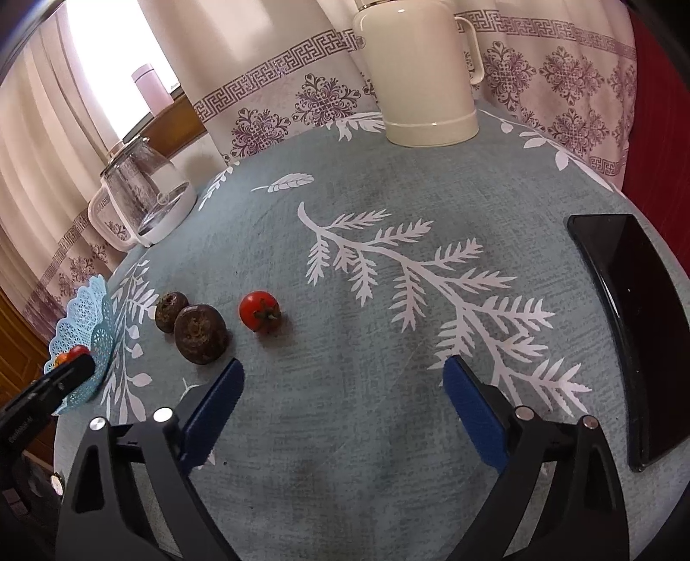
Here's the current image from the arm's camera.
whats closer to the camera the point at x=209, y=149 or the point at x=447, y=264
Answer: the point at x=447, y=264
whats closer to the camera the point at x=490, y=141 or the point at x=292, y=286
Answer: the point at x=292, y=286
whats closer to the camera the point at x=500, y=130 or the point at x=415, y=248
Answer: the point at x=415, y=248
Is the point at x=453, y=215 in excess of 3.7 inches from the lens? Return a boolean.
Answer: true
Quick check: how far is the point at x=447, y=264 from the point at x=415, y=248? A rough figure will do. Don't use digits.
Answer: one inch
